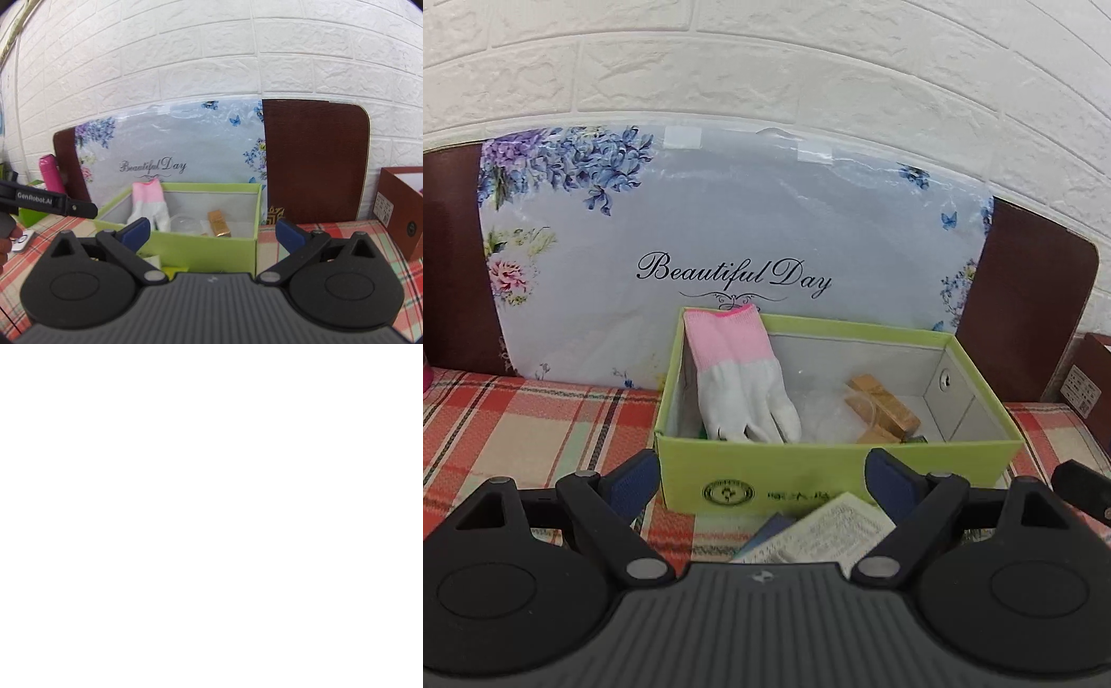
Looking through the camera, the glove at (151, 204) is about 38.7 cm away.
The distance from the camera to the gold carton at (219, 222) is 36.4 cm.
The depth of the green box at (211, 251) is 23.9 cm.
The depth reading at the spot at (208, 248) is 23.8 cm.
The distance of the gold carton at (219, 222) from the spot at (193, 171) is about 11.3 cm.
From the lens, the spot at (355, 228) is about 30.3 cm away.
